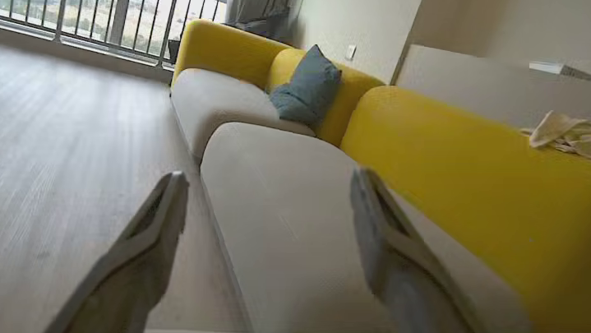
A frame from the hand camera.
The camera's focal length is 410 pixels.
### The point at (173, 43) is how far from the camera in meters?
3.01 m, roughly.

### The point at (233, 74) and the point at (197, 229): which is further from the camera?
The farther one is the point at (233, 74).

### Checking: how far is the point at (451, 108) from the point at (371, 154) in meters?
~0.34 m

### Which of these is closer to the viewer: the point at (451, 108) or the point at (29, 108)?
The point at (451, 108) is in front.

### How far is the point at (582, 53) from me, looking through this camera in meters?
1.52 m from the camera.

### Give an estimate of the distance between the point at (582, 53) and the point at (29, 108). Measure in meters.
Approximately 2.38 m.

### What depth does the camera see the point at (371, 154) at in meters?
Looks like 1.54 m.

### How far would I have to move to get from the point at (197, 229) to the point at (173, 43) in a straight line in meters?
Roughly 2.07 m.

